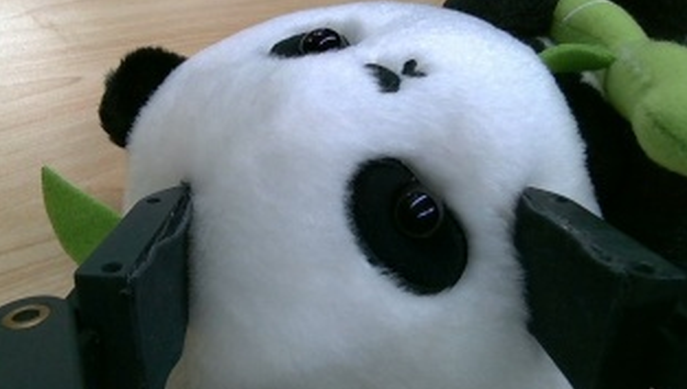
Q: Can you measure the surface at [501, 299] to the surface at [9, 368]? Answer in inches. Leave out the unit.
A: 3.1
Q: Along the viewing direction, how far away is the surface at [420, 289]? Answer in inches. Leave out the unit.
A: 3.9
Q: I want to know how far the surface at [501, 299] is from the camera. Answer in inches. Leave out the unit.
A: 3.5
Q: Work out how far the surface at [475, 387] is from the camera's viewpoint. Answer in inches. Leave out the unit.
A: 3.4
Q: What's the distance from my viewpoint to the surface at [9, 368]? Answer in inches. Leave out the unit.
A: 2.1
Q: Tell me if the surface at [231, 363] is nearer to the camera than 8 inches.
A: yes
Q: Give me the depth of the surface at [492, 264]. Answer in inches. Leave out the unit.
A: 3.6
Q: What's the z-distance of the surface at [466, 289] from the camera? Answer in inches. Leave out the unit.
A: 3.5
